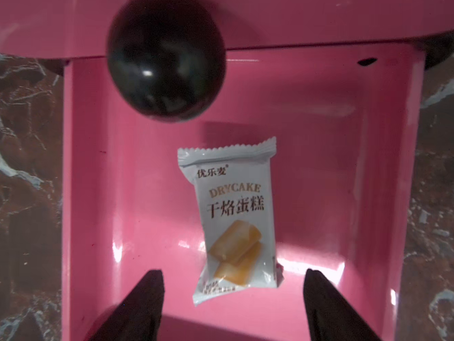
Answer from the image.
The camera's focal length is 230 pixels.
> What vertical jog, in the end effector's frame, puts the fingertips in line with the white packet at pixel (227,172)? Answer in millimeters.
25 millimeters up
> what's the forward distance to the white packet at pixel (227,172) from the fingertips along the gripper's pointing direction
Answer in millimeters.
roughly 39 millimeters
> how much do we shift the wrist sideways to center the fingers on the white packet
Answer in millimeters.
3 millimeters to the left
